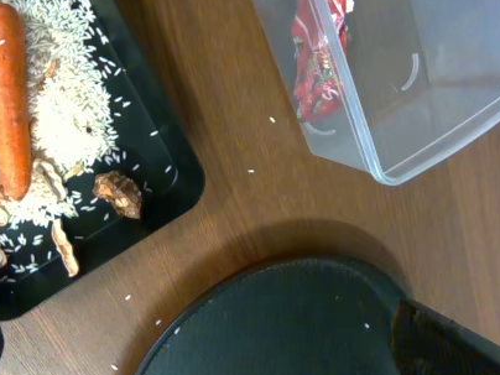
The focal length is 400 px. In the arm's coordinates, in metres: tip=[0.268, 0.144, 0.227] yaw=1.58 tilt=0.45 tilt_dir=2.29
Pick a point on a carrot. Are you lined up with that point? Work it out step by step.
Carrot: at (8, 87)
Going straight down, the gripper lands at: (94, 175)
Offset right in the picture: about -0.055 m
Offset up in the picture: about 0.065 m
Picture right, in the arm's axes = (cos(yaw), sin(yaw)) = (cos(1.58), sin(1.58)) = (-0.009, 1.000)
Picture up, in the arm's axes = (-sin(yaw), cos(yaw)) = (-1.000, -0.009)
Move = offset right * picture right + offset up * picture up = -0.055 * (-0.009, 1.000) + 0.065 * (-1.000, -0.009) = (-0.065, -0.056) m
Goal = tip + move = (0.268, 0.144) + (-0.065, -0.056) = (0.203, 0.088) m
Length of the move = sqrt((-0.065)^2 + (-0.056)^2) = 0.086 m
Lined up (within 0.02 m)? 0.086 >= 0.02, so no
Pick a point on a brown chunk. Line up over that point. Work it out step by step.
Brown chunk: at (119, 192)
Going straight down, the gripper lands at: (94, 175)
Offset right in the picture: about 0.017 m
Offset up in the picture: about -0.011 m
Picture right, in the arm's axes = (cos(yaw), sin(yaw)) = (cos(1.58), sin(1.58)) = (-0.009, 1.000)
Picture up, in the arm's axes = (-sin(yaw), cos(yaw)) = (-1.000, -0.009)
Move = offset right * picture right + offset up * picture up = 0.017 * (-0.009, 1.000) + (-0.011) * (-1.000, -0.009) = (0.011, 0.017) m
Goal = tip + move = (0.268, 0.144) + (0.011, 0.017) = (0.279, 0.161) m
Length of the move = sqrt(0.011^2 + 0.017^2) = 0.02025 m
Lined up already (within 0.02 m)? 0.02025 >= 0.02, so no
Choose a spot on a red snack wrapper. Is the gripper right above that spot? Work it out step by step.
Red snack wrapper: at (312, 31)
Going straight down, the gripper lands at: (94, 175)
Offset right in the picture: about 0.138 m
Offset up in the picture: about 0.103 m
Picture right, in the arm's axes = (cos(yaw), sin(yaw)) = (cos(1.58), sin(1.58)) = (-0.009, 1.000)
Picture up, in the arm's axes = (-sin(yaw), cos(yaw)) = (-1.000, -0.009)
Move = offset right * picture right + offset up * picture up = 0.138 * (-0.009, 1.000) + 0.103 * (-1.000, -0.009) = (-0.104, 0.137) m
Goal = tip + move = (0.268, 0.144) + (-0.104, 0.137) = (0.164, 0.281) m
Length of the move = sqrt((-0.104)^2 + 0.137^2) = 0.172 m
Lined up (within 0.02 m)? 0.172 >= 0.02, so no
